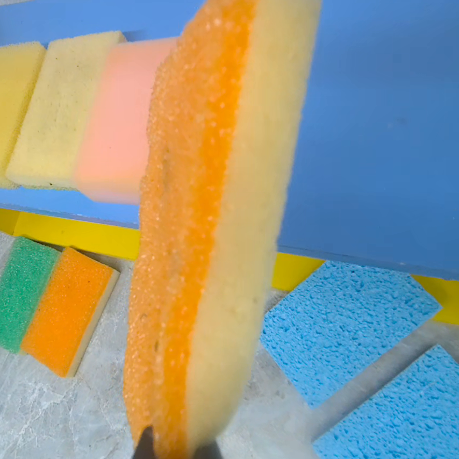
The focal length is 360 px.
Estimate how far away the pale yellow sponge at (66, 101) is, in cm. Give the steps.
True size ~ 11.8 cm
Edge pixels: (37, 187), (89, 35)
Apparent size = sqrt((89 - 37)**2 + (187 - 35)**2) = 161 px
Depth = focal length * true size / apparent size = 360 * 11.8 / 161 = 26.4 cm
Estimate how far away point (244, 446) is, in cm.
30.7
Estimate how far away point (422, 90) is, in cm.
19.7
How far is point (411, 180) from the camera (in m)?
0.186
